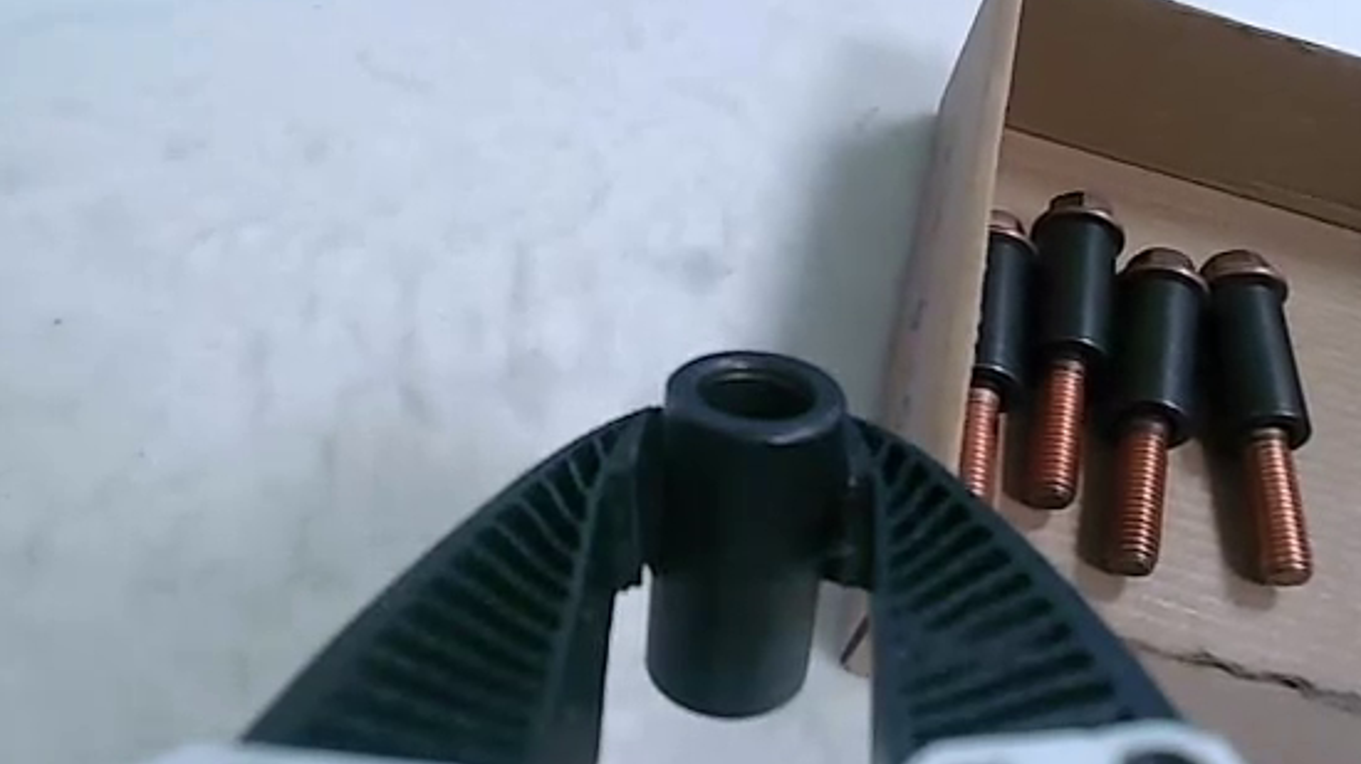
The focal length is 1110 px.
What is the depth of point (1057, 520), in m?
0.22
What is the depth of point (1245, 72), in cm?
26.1
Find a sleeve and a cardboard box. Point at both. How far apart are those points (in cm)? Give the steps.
Sleeve: at (751, 535), depth ≈ 12.6 cm
Cardboard box: at (1263, 114), depth ≈ 26.9 cm
Difference across the image ≈ 13.6 cm
Depth difference = 26.9 - 12.6 = 14.3 cm
Distance = √(difference across the image² + depth difference²) = √(13.6² + 14.3²) = 19.7 cm
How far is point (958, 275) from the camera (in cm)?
19.0
